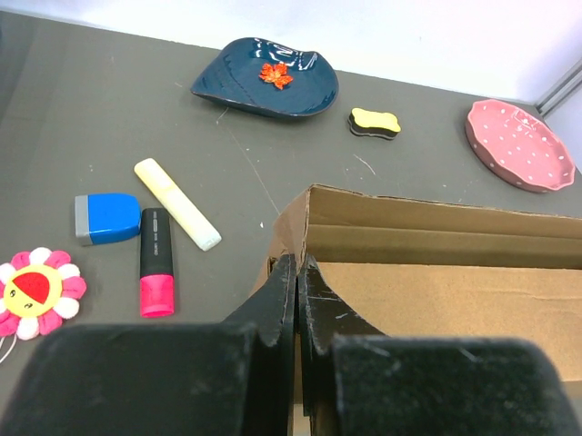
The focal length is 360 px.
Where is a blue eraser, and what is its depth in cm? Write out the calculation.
Position in the image: (107, 218)
Edge pixels: (106, 194), (109, 243)
Size in the image = sqrt((109 - 106)^2 + (243 - 194)^2) = 49 px
Actual size: about 4.6 cm
Depth = focal length * actual size / size in the image = 360 * 4.6 / 49 = 33.8 cm
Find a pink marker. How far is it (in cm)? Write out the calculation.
Position in the image: (156, 265)
Edge pixels: (140, 262), (172, 262)
Size in the image = 172 - 140 = 32 px
Actual size: about 2.7 cm
Depth = focal length * actual size / size in the image = 360 * 2.7 / 32 = 30.4 cm
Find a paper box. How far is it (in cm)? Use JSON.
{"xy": [386, 240], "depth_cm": 17.8}
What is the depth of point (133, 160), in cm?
37.8
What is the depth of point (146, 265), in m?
0.31
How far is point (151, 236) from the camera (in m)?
0.32
